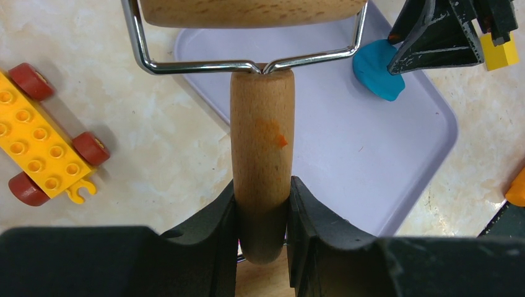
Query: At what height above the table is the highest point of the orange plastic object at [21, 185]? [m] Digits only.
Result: 0.027
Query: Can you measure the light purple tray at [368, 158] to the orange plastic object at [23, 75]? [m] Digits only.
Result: 0.320
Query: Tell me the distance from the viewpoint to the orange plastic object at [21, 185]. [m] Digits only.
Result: 0.184
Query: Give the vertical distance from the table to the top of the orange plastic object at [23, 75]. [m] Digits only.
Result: 0.024
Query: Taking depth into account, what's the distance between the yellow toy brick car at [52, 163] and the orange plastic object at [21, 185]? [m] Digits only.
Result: 0.024
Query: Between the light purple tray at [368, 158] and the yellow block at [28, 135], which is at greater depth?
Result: light purple tray
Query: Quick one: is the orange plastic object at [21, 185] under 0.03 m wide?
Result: Yes
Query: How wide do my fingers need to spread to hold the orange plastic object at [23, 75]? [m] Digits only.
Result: 0.015
